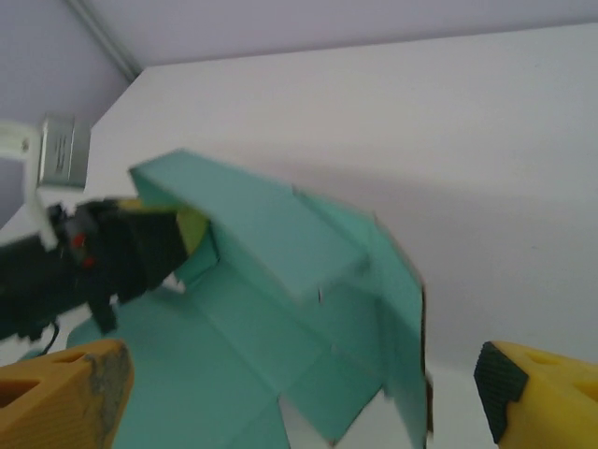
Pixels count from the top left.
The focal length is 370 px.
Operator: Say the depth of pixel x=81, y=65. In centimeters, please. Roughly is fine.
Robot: I'd say 70cm.
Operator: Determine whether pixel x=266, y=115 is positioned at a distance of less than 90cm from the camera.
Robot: yes
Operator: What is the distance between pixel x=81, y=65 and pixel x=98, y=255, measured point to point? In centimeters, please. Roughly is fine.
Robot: Roughly 64cm.
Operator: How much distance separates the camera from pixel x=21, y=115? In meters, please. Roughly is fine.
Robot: Pixel x=21, y=115 sits about 0.63m away.
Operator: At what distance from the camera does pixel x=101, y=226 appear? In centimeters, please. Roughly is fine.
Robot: The camera is 24cm from pixel x=101, y=226.
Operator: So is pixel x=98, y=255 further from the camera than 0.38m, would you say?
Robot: no
